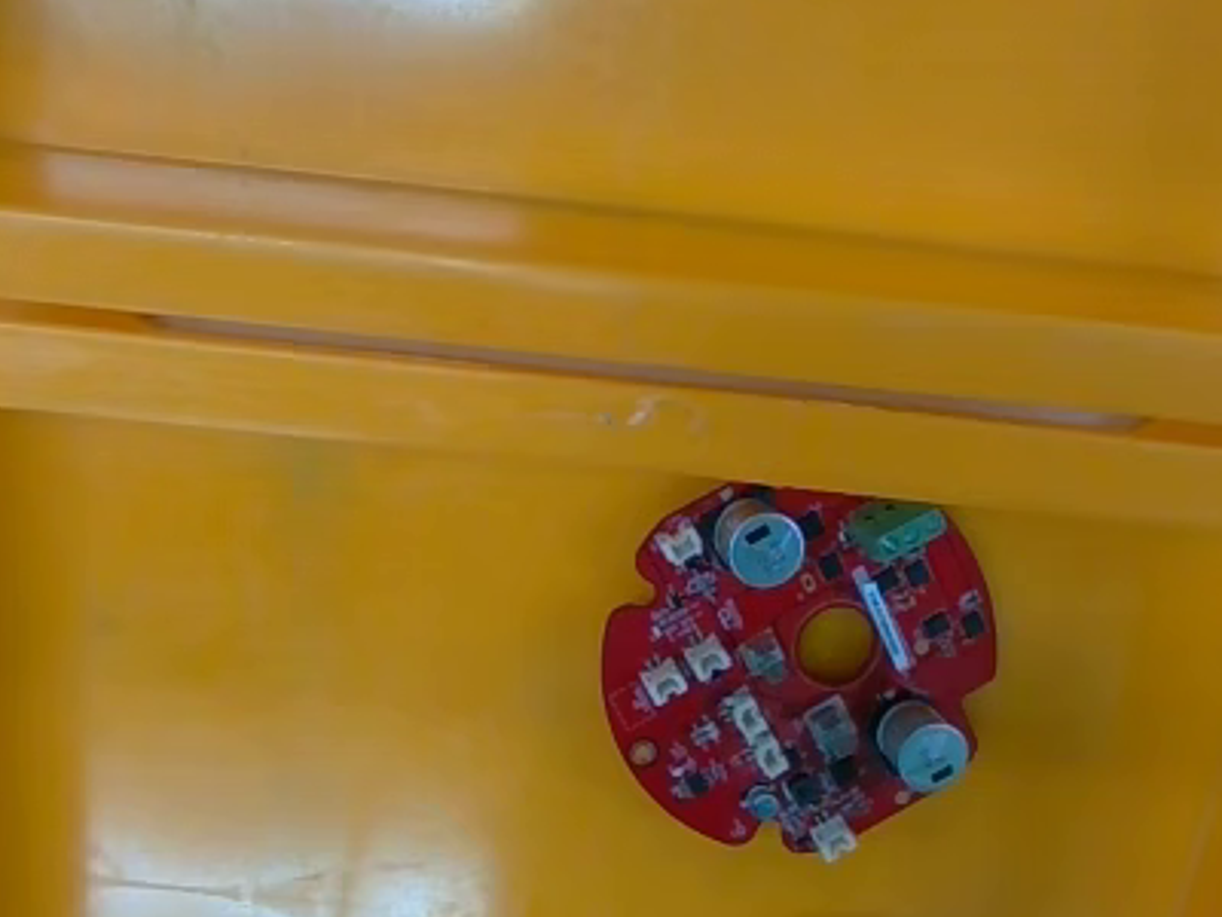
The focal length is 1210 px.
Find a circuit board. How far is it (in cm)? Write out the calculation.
Pixel: (713, 698)
Edge pixels: (606, 645), (967, 693)
Size in the image = sqrt((967 - 606)^2 + (693 - 645)^2) = 364 px
Physical size ≈ 8.6 cm
Depth = focal length * physical size / size in the image = 1210 * 8.6 / 364 = 28.6 cm
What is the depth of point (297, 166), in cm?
24.8
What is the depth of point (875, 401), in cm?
20.0
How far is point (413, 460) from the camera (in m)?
0.27
